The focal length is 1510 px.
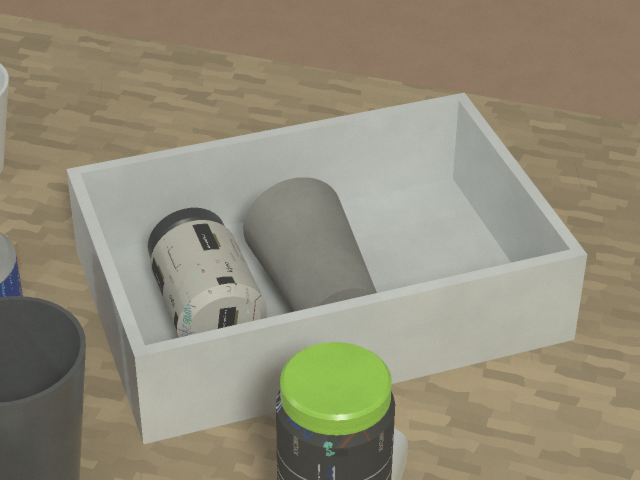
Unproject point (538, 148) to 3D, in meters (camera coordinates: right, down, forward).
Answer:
(0.173, -0.073, 1.196)

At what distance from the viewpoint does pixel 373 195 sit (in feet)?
3.745

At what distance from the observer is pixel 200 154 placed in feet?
3.493

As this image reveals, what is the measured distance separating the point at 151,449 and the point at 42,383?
0.266 ft

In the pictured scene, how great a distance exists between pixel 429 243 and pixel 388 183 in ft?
0.225

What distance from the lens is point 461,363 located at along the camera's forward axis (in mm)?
998

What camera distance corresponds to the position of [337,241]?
996mm

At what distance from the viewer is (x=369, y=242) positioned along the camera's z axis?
1.098m

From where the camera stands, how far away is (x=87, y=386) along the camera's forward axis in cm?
98.5

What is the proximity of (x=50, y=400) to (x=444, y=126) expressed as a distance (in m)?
0.418

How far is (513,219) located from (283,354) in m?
0.218

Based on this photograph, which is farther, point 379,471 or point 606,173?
point 606,173

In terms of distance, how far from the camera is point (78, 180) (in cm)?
103.4

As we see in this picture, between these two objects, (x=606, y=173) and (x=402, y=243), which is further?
(x=606, y=173)

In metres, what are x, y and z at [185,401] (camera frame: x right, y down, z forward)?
(-0.083, 0.100, 0.934)

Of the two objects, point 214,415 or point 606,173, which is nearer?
point 214,415

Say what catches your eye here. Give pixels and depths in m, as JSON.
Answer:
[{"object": "jar", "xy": [202, 273], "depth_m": 0.976}]

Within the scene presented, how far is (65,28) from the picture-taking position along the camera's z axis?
1.334 metres
